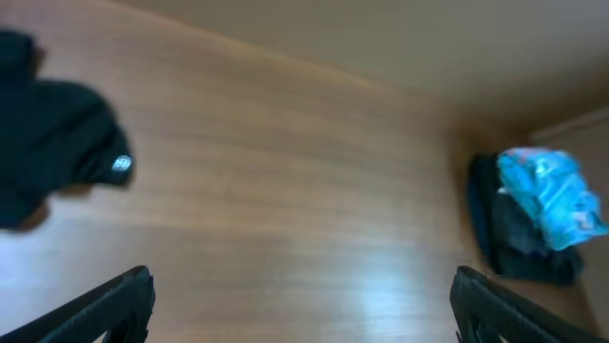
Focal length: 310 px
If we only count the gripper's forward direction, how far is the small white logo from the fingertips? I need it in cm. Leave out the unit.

31.6

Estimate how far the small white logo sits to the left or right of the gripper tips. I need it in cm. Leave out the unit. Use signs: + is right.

-25.6

